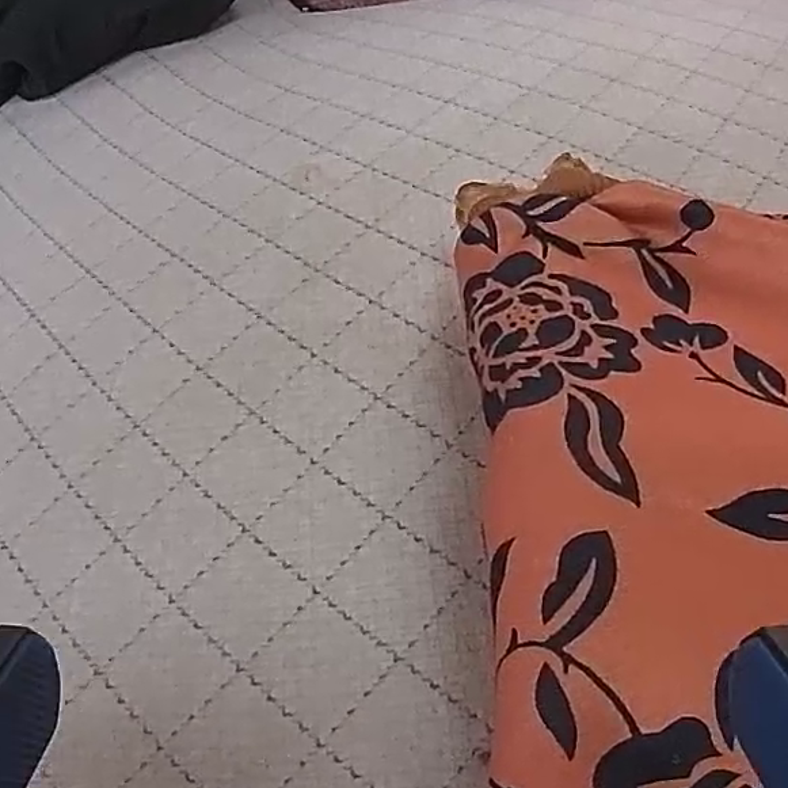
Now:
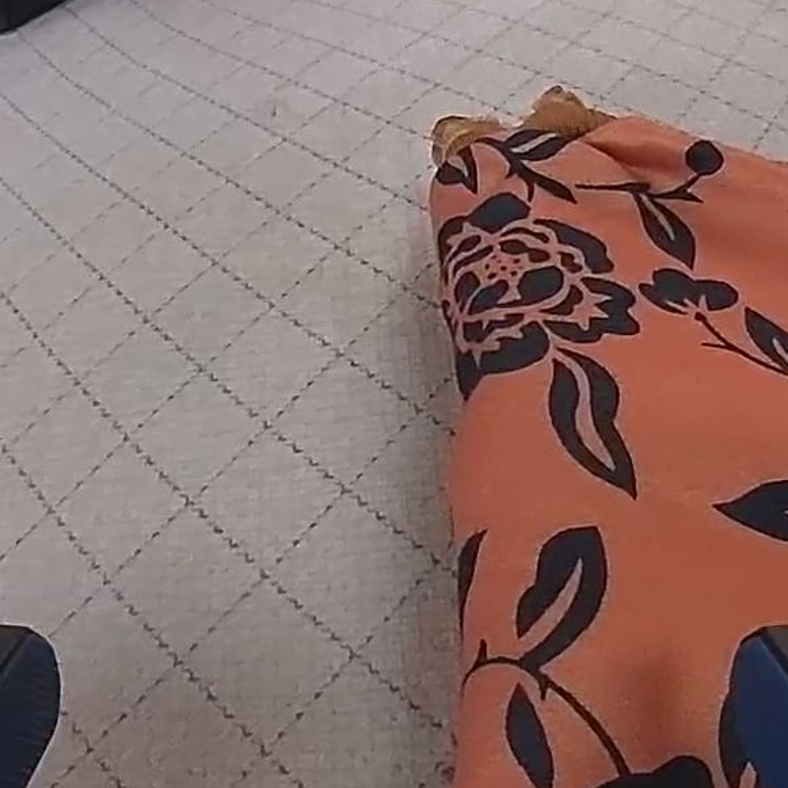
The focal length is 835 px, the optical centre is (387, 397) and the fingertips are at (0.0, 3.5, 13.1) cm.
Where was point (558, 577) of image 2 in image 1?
[575, 572]
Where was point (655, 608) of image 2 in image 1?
[658, 595]
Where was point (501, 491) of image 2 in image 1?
[525, 505]
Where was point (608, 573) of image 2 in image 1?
[617, 567]
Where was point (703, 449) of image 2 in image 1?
[697, 465]
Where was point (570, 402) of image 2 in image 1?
[582, 429]
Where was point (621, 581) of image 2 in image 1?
[629, 573]
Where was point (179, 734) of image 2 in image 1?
[245, 731]
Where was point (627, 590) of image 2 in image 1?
[634, 581]
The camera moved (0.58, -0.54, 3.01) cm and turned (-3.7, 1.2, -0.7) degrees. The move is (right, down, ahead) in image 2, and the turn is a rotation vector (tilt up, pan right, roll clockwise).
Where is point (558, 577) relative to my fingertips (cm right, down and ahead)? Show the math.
In image 1: (575, 572)
Lens distortion: small
Without the rotation = (575, 572) rotated by (3.7, -1.2, 0.7) degrees = (553, 518)
Shift in y = 518 - 577 = -59 px
Pixels from centre = 518 - 397 = 121 px
Depth = (focal length * move down - pixels from centre * move ahead) / shift = (835 * (-0.54) - 121 * 3.01) / (-59) = (-450.9 - 364.21) / (-59) = -815.11 / (-59) = 13.8 cm
Right of the camera = (x - centre x) * depth / focal length = (558 - 387) * 13.8 / 835 = 2.8 cm
Down from the camera = (y - centre y) * depth / focal length = (577 - 397) * 13.8 / 835 = 3.0 cm
From the fingertips = (right, down, depth) - fingertips = (2.8, 3.0, 13.8) - (0.0, 3.5, 13.1) = (2.8, -0.5, 0.7) cm
Between the fingers? maybe
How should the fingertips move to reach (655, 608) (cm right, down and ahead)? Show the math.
In image 1: (658, 595)
Lens distortion: noticeable, but triangulation still works here
Without the rotation = (658, 595) rotated by (3.7, -1.2, 0.7) degrees = (633, 541)
Shift in y = 541 - 608 = -67 px
Pixels from centre = 541 - 397 = 144 px
Depth = (focal length * move down - pixels from centre * move ahead) / shift = (835 * (-0.54) - 144 * 3.01) / (-67) = (-450.9 - 433.44) / (-67) = -884.34 / (-67) = 13.2 cm
Right of the camera ≈ 4.5 cm
Down from the camera ≈ 3.5 cm
From the fingertips = (right, down, depth) - fingertips = (4.5, 3.5, 13.2) - (0.0, 3.5, 13.1) = (4.5, 0.0, 0.1) cm
Between the fingers? maybe
